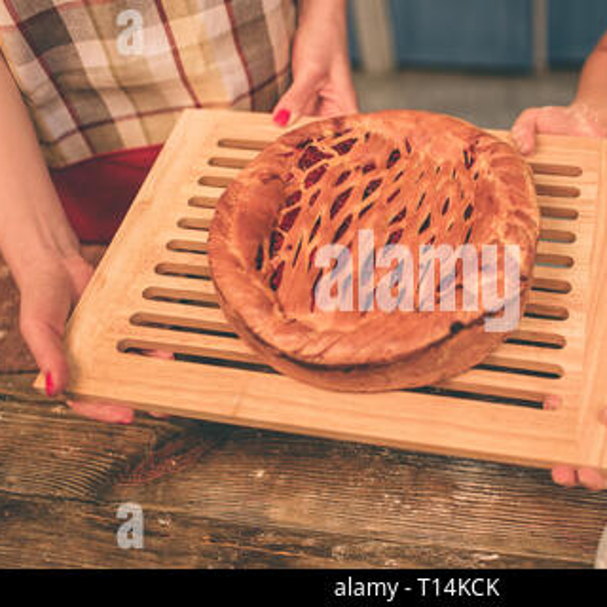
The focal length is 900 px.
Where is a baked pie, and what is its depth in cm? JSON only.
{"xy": [376, 251], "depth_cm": 63.9}
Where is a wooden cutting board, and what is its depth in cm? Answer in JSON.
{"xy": [418, 418], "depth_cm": 59.3}
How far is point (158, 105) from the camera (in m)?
0.839
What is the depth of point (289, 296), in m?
0.624
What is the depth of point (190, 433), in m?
0.671
